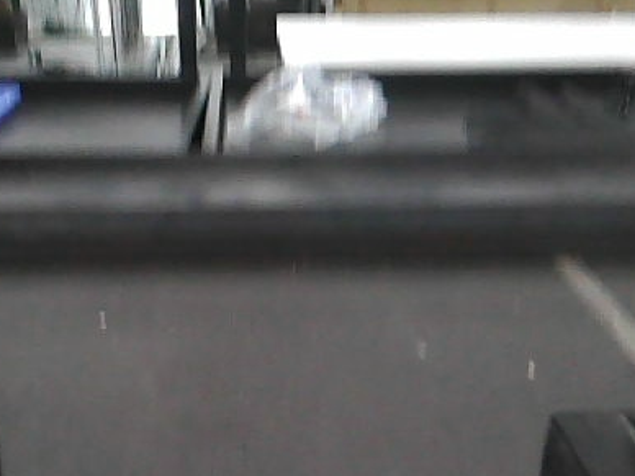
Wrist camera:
Query: At what distance from the camera does the spot at pixel (485, 202) appear in cm? Leave out the unit.
Result: 88.0
Query: At what distance from the camera does the spot at pixel (161, 301) appear in cm? Leave out the unit.
Result: 81.9
Query: At what distance from the camera does the spot at pixel (157, 465) appear in cm? Leave out the unit.
Result: 60.4
Query: At what distance from the camera does the spot at pixel (9, 166) appear in cm? Leave out the unit.
Result: 112.8
Query: At what distance from the camera does the spot at pixel (95, 211) appear in cm? Leave out the unit.
Result: 85.5
Query: At what distance from the camera does the spot at pixel (293, 373) appear in cm? Leave out the unit.
Result: 71.4
